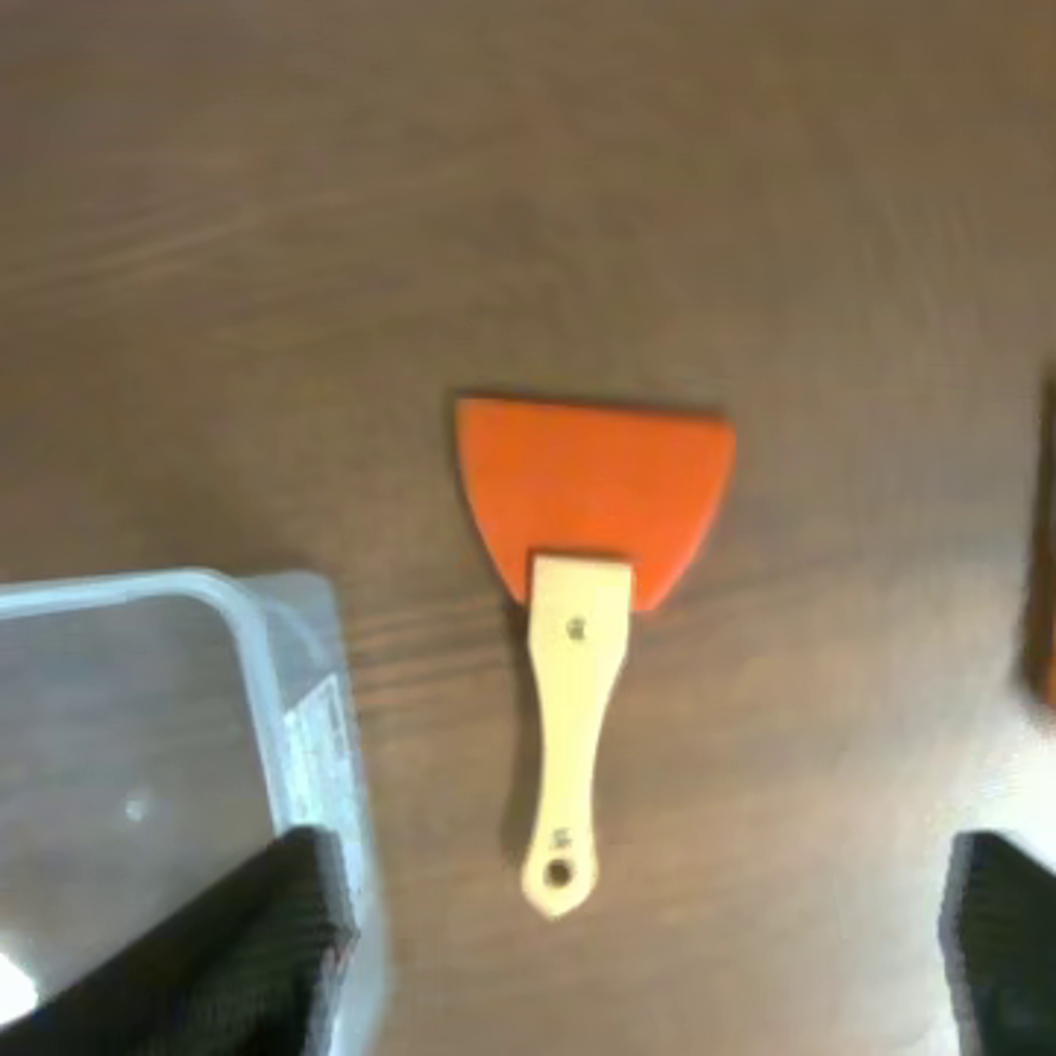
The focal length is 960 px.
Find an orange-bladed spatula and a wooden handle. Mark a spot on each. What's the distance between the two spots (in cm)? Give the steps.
Orange-bladed spatula: pixel (594, 479), depth: about 34.0 cm
Wooden handle: pixel (579, 588), depth: about 33.9 cm
Difference in the image plane: about 3.9 cm
Depth difference = 34.0 - 33.9 = 0.1 cm
Distance = sqrt(difference in the image plane^2 + depth difference^2) = sqrt(3.9^2 + 0.1^2) = 3.9 cm
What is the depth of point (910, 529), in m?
0.34
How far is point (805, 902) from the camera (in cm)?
35.5
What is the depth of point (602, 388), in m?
0.34
